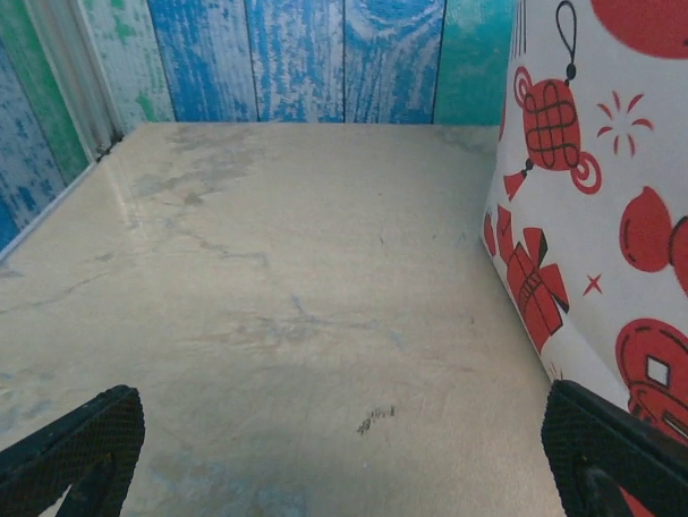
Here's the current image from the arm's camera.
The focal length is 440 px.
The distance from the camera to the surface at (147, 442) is 0.20 m.
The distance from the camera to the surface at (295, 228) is 0.33 m.
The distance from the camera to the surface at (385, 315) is 0.26 m.
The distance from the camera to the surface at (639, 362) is 0.15 m.
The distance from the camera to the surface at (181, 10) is 0.42 m.
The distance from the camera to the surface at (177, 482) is 0.19 m.
